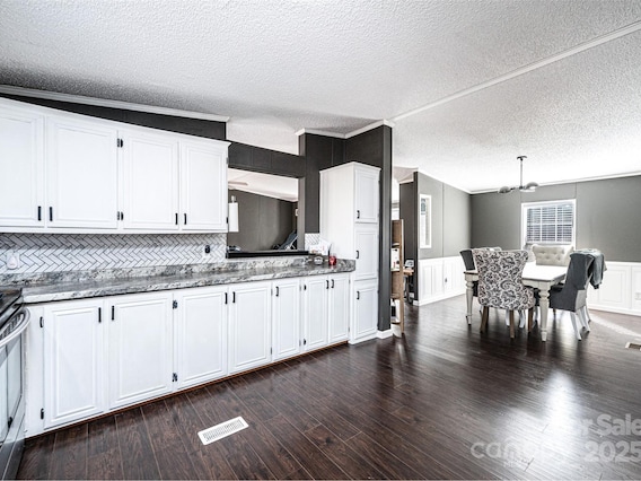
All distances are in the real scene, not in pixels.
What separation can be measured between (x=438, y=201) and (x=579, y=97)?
3.72 metres

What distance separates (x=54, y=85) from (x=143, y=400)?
107 inches

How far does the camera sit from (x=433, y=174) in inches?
248

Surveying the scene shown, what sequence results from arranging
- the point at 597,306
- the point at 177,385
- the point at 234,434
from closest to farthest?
1. the point at 234,434
2. the point at 177,385
3. the point at 597,306

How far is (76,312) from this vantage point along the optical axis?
76.4 inches

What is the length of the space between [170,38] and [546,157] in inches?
215

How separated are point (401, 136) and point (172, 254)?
3.33 metres

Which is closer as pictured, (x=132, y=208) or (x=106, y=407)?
(x=106, y=407)

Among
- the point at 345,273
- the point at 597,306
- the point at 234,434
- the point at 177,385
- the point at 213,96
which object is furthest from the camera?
the point at 597,306

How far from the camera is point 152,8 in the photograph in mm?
1717

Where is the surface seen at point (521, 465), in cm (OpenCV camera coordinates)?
(114, 128, 173)

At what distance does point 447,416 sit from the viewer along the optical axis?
7.21 feet

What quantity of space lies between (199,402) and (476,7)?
3.33 m

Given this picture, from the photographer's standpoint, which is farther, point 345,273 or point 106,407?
point 345,273

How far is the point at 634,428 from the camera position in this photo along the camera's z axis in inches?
83.3

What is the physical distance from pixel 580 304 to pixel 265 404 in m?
4.32

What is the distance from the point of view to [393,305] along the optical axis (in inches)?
181

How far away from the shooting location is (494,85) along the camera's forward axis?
2.77m

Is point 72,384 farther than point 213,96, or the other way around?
point 213,96

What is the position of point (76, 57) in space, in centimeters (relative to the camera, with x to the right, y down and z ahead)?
(-180, -135, 210)

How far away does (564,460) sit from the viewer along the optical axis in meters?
1.78

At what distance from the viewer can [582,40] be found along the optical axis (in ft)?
7.10

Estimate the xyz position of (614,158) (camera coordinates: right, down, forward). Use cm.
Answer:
(458, -128, 481)
